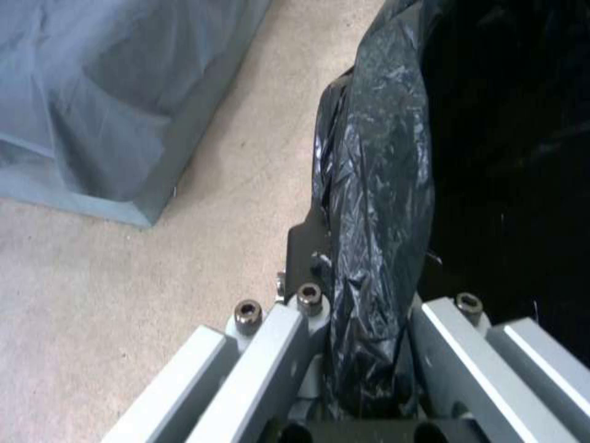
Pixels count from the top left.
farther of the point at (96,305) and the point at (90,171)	the point at (96,305)
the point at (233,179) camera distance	65.5 centimetres
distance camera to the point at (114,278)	62.1 centimetres
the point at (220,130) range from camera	75.0 centimetres
